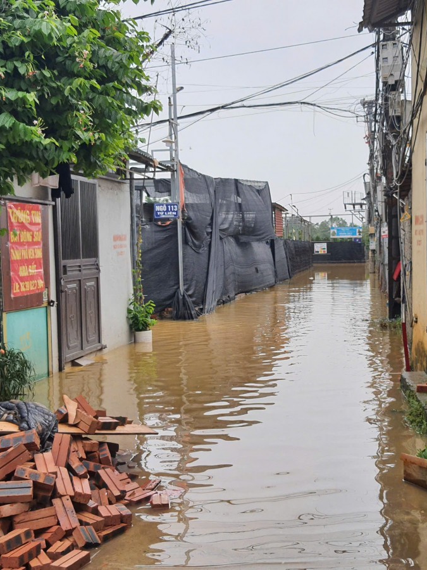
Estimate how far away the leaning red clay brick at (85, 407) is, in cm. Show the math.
Opposite edges: (77, 395), (96, 417)
True span ~ 25.7 cm
Span in the image = sqrt((96 - 77)**2 + (417 - 395)**2) = 29 px
Focal length ~ 680 px
Distance = focal length * true span / span in the image = 680 * 25.7 / 29 = 602.6 cm
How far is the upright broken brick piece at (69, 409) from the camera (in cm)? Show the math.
Opposite edges: (66, 395), (73, 424)
True span ~ 26.6 cm
Span in the image = sqrt((73 - 66)**2 + (424 - 395)**2) = 30 px
Distance = focal length * true span / span in the image = 680 * 26.6 / 30 = 602.9 cm
